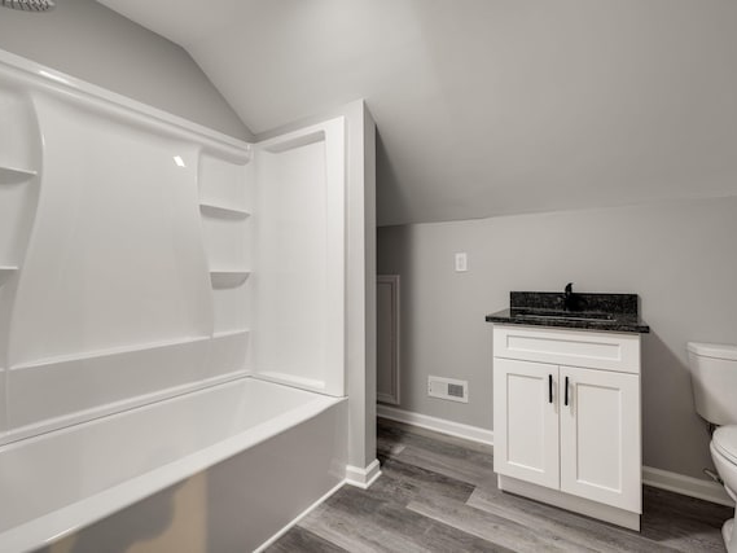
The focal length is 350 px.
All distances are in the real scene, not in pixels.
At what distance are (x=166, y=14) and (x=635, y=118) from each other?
230 centimetres

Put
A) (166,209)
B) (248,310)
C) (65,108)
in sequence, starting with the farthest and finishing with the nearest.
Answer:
(248,310)
(166,209)
(65,108)

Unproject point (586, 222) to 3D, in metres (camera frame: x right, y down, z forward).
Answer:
(1.24, -0.31, 1.93)

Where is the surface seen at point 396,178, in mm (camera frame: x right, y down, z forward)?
(194, -656, 2303)

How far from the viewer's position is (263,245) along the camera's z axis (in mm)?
2308

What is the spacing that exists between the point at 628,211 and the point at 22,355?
290 cm

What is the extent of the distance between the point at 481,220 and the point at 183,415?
2.12m

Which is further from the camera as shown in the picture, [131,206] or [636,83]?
[131,206]

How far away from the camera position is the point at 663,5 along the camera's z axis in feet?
4.06

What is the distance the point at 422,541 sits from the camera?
1.42 metres

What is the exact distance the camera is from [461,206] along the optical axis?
2277 mm

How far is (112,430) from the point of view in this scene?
164 centimetres

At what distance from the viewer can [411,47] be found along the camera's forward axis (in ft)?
5.30

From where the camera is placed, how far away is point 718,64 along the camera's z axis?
1304 millimetres

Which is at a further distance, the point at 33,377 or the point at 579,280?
the point at 579,280

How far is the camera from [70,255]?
158 centimetres

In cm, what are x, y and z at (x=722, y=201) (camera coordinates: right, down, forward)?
(170, -36, 161)

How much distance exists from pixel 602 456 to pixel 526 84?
1700 millimetres

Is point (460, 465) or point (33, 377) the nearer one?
point (33, 377)

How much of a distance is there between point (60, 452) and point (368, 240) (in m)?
1.64

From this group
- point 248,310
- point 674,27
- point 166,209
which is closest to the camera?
point 674,27

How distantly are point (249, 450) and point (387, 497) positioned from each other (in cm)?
79

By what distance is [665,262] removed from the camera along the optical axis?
1.74 m
